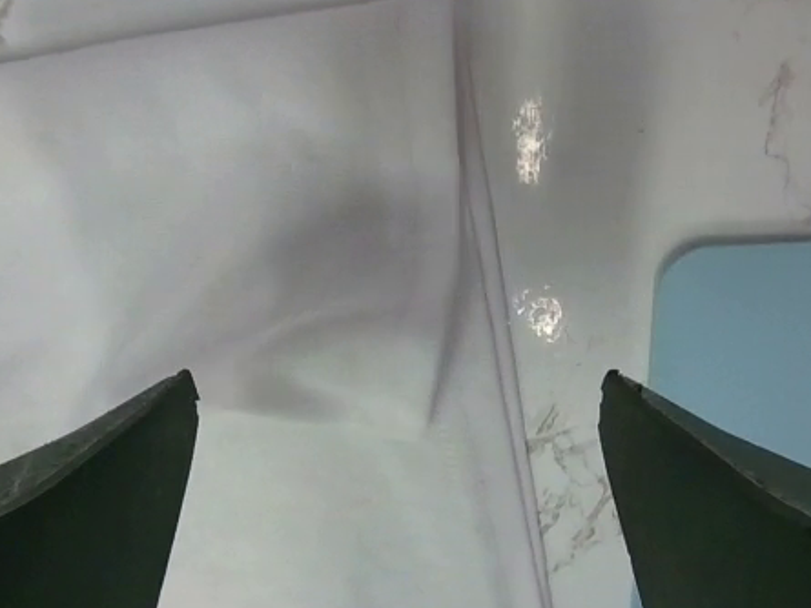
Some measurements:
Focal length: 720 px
Question: How much does the wrist need to advance for the fingertips to be even with the cloth located at <228, 202>, in centimeters?
Answer: 5.6 cm or so.

Question: Relative to my gripper, is the cloth located at <228, 202> on the left or the right?
Answer: Left, I think.

